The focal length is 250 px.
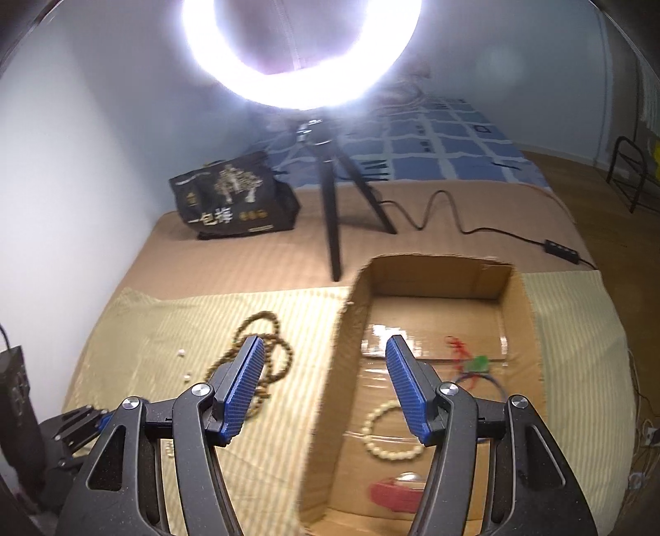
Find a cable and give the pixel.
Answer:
(483,229)

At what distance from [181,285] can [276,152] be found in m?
0.59

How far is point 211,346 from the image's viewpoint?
1.006 ft

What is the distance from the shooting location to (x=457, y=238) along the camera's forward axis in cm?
33.3

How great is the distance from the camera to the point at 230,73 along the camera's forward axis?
0.690 ft

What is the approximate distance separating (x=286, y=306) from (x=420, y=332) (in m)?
0.17

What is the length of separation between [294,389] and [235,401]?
0.19 m

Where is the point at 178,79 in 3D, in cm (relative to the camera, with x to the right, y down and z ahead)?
(-48.0, -64.0, 54.3)

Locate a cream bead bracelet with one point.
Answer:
(390, 437)

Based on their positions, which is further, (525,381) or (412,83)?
(412,83)

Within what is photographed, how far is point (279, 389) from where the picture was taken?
9.80 inches

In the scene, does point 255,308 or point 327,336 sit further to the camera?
point 255,308

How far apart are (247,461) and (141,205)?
66.0 cm

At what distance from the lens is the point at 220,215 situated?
0.43 m

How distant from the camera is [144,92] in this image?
0.45m

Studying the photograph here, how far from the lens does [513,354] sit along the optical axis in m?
0.19

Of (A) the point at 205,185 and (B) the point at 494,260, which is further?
(A) the point at 205,185

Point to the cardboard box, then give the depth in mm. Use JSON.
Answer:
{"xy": [342, 330], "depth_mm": 218}

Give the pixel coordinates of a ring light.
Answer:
[301, 54]

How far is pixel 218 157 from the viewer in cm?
81.2

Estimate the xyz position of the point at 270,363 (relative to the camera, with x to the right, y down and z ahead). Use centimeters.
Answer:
(-6.0, 10.0, 26.8)
